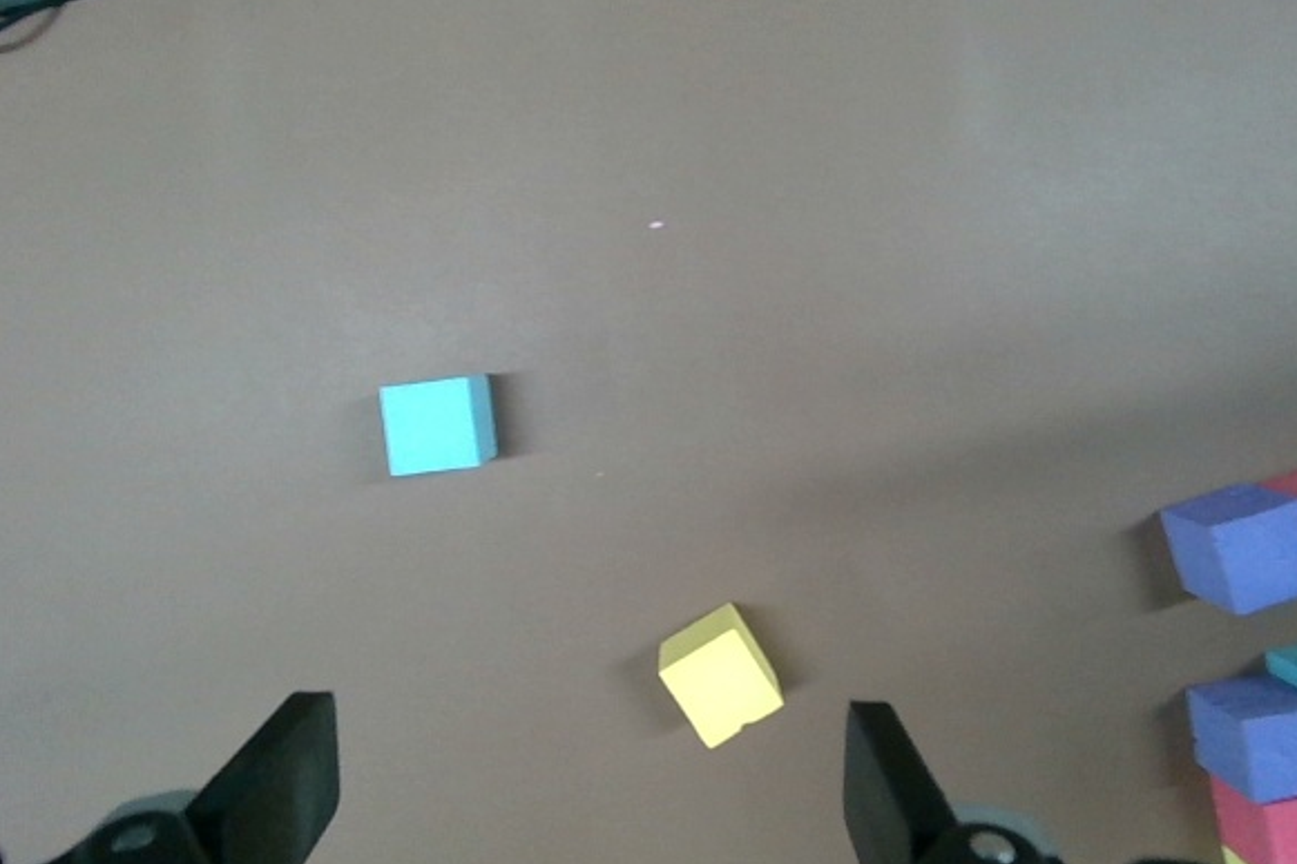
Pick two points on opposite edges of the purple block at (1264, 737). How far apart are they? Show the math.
Physical size ≈ 8.0 cm
Opposite edges: (1255, 677), (1275, 801)
Size in pixels = √((1275 - 1255)² + (801 - 677)²) = 126 px
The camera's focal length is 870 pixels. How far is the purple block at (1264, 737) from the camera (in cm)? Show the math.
Depth = focal length × physical size / size in pixels = 870 × 8.0 / 126 = 55.2 cm
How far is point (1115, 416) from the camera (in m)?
0.608
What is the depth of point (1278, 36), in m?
0.585
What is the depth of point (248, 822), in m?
0.117
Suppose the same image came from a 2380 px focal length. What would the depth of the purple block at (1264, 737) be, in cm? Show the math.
Depth = focal length × physical size / size in pixels = 2380 × 8.0 / 126 = 151.1 cm
